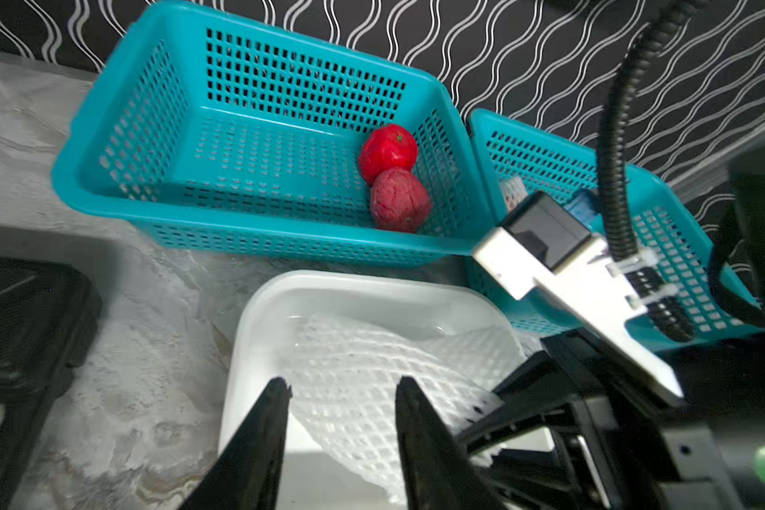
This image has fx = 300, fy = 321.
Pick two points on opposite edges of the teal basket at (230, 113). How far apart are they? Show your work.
Physical size ≈ 34.7 cm
Edge pixels: (87, 97), (492, 217)
Size in the image = √((492 − 87)² + (217 − 97)²) = 422 px
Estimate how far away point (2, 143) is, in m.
0.290
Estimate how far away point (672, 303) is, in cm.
13.4
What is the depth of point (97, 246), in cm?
26.8
